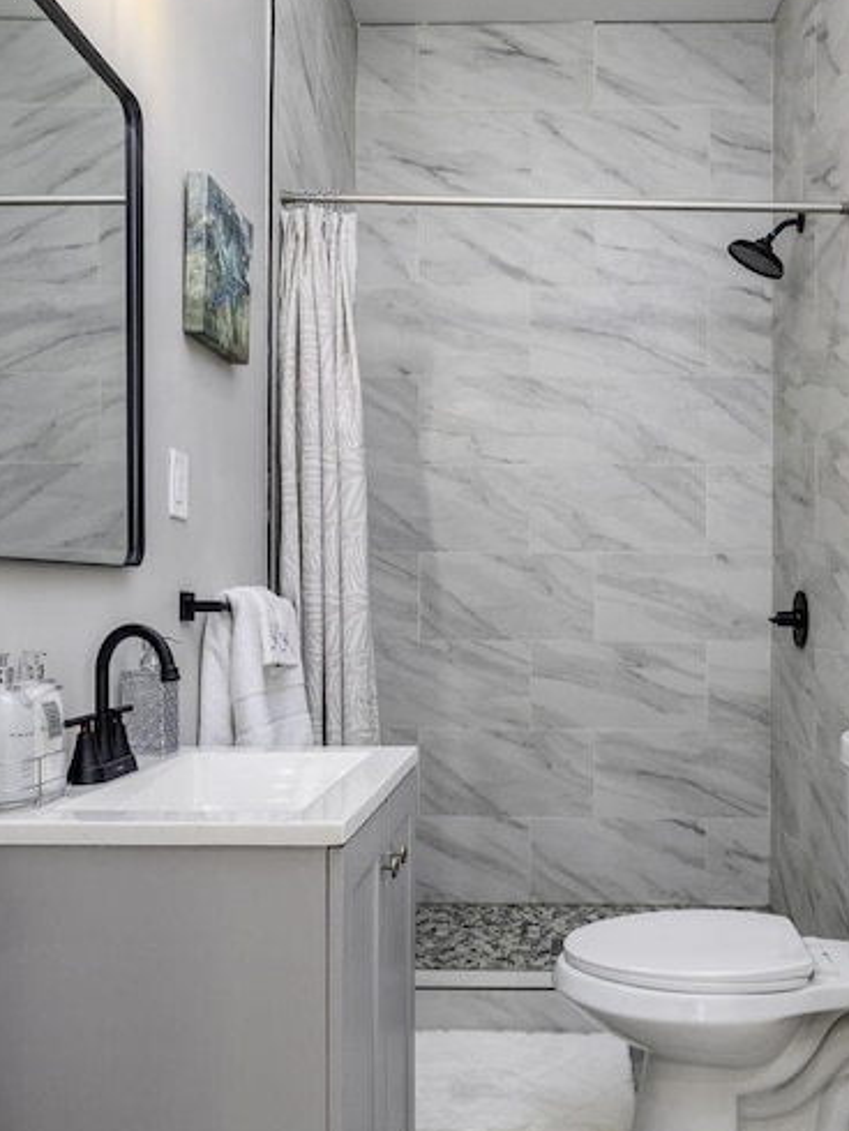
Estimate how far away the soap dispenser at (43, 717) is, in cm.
138.5
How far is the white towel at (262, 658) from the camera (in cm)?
221.3
